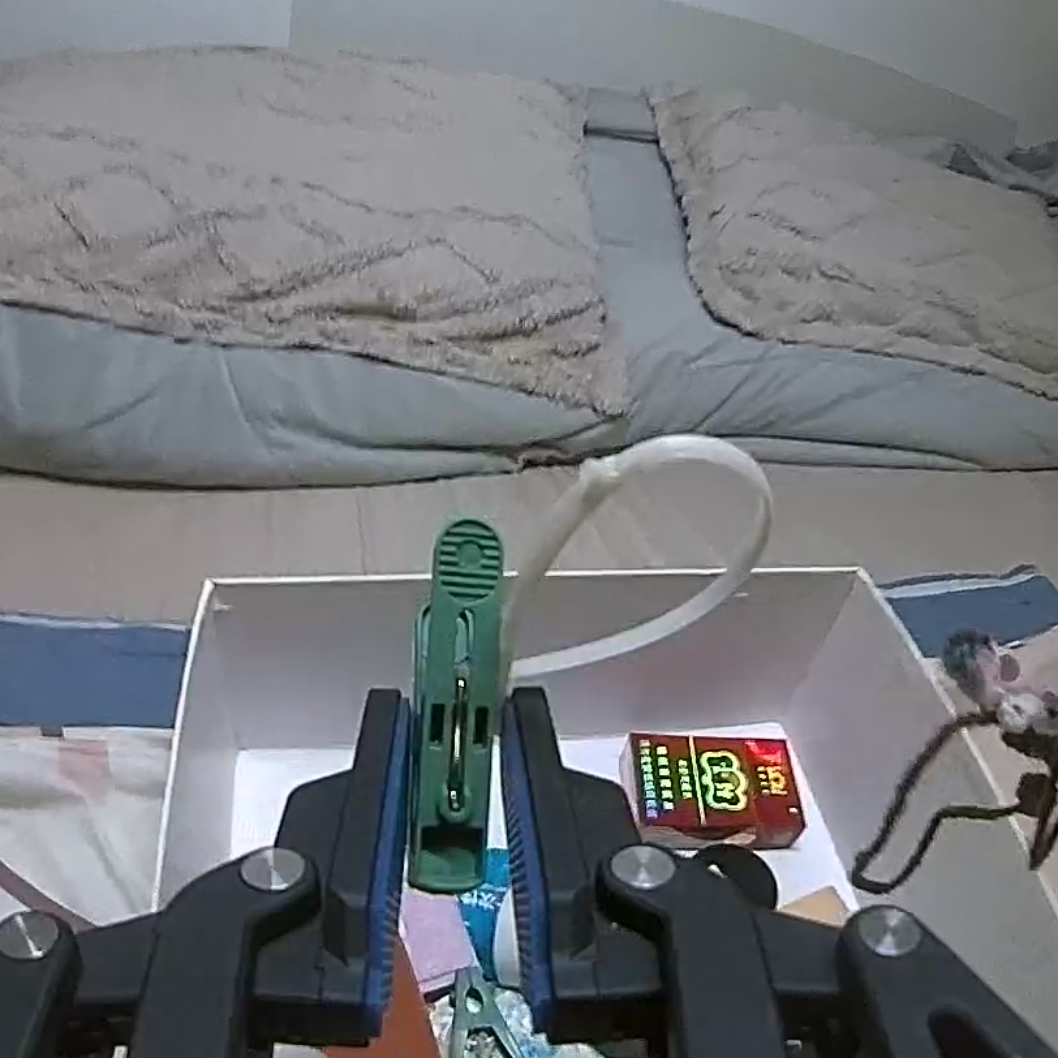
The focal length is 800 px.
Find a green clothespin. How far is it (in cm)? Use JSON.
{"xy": [459, 616], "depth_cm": 10.7}
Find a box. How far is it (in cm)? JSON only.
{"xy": [807, 652], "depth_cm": 38.4}
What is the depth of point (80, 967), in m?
0.063
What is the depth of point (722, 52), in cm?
88.9
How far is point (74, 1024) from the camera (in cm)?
5.8
